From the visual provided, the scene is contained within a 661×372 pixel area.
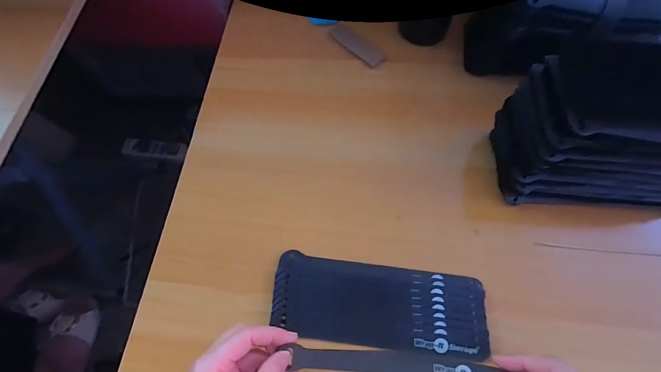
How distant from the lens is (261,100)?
0.452 m

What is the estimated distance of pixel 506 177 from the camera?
1.124ft

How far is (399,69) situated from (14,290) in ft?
3.066

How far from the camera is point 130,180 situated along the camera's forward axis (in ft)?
2.877

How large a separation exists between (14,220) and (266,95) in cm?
84.6

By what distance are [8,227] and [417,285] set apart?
1.027 meters

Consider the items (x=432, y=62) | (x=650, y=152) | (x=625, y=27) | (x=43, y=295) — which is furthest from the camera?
(x=43, y=295)

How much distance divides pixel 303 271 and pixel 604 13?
42.8 cm

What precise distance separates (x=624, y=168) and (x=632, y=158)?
1.8cm

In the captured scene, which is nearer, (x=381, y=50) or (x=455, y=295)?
(x=455, y=295)

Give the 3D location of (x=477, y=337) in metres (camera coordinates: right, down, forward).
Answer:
(0.135, 0.139, 0.304)

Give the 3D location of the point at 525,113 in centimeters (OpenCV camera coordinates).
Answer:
(19.0, -7.0, 32.3)

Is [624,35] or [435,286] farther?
[624,35]

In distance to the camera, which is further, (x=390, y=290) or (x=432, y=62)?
(x=432, y=62)

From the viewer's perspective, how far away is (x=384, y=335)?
31.2 cm

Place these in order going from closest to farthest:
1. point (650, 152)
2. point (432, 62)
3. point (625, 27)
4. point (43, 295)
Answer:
point (650, 152) < point (625, 27) < point (432, 62) < point (43, 295)

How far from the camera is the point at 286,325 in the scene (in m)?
0.315

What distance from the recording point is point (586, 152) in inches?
11.31

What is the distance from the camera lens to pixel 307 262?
34.2 centimetres

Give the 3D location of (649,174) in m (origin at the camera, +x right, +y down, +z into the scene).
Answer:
(0.302, -0.011, 0.314)

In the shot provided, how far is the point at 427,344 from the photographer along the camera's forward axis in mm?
303

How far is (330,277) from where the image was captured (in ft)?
1.110

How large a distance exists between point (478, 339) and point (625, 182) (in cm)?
21.8
